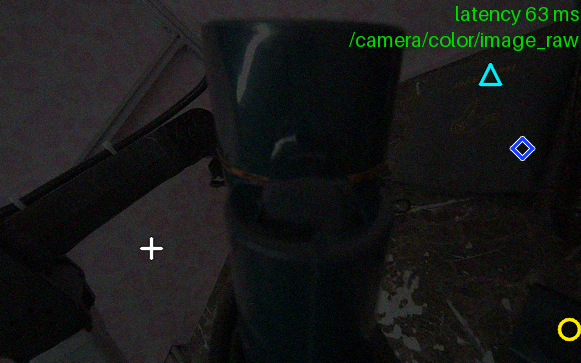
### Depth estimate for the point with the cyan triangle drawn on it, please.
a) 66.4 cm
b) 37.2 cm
b

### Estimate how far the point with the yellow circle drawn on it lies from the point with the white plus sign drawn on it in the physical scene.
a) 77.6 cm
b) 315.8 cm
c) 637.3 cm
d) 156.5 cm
a

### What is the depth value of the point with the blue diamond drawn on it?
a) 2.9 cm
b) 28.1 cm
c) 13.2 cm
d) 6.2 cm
b

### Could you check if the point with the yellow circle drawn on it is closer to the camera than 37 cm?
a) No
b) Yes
b

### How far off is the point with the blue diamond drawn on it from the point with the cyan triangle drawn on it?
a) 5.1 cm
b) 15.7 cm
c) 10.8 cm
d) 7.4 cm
b

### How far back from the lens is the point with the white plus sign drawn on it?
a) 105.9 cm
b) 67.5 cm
b

